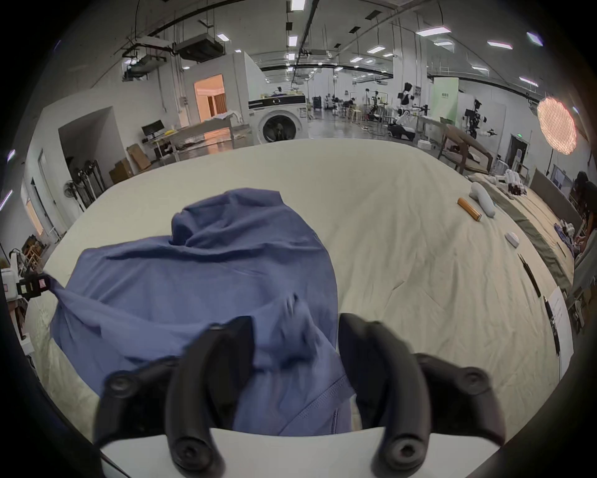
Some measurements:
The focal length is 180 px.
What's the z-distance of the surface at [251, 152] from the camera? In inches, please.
24.6 inches.

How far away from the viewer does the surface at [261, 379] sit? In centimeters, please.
12.0 centimeters.

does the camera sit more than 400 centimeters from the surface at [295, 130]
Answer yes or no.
No.

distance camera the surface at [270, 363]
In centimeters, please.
12.4 centimeters.

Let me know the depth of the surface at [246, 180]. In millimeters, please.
417 millimeters.

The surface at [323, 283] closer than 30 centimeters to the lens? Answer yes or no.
Yes.

